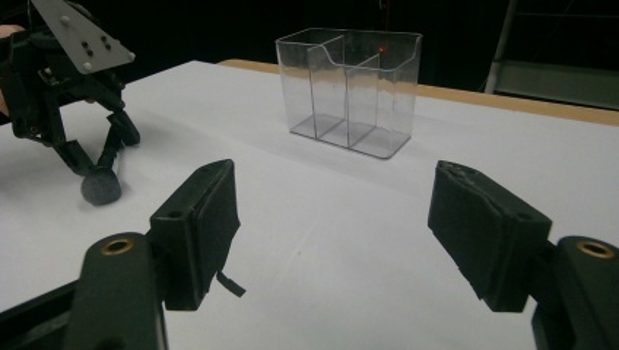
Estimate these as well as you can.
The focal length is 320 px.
[request] How wide does the organizer measure?
[reply] 130 mm
[request] camera to the organizer distance pls
[reply] 271 mm
